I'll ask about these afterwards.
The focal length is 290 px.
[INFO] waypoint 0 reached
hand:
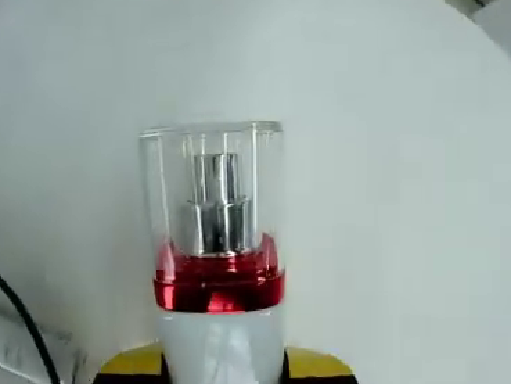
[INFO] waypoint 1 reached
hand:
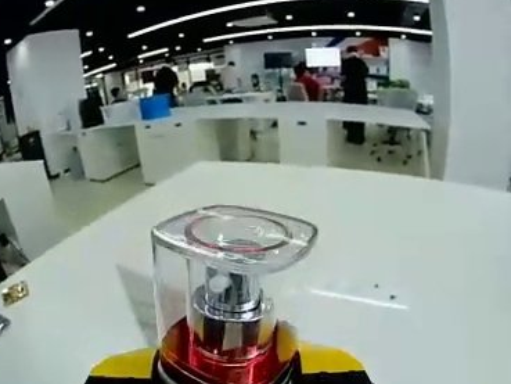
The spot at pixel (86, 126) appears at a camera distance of 129 inches.
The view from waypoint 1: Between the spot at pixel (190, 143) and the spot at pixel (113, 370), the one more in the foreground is the spot at pixel (113, 370).
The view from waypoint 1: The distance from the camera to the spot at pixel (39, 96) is 136 inches.
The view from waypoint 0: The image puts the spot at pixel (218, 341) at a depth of 3 inches.
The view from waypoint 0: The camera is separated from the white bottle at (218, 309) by 3 inches.
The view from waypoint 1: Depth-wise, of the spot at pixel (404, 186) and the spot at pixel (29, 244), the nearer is the spot at pixel (404, 186).
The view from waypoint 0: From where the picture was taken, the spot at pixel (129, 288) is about 6 inches away.
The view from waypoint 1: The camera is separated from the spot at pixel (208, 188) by 34 inches.
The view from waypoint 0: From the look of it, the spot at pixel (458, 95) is 10 inches from the camera.
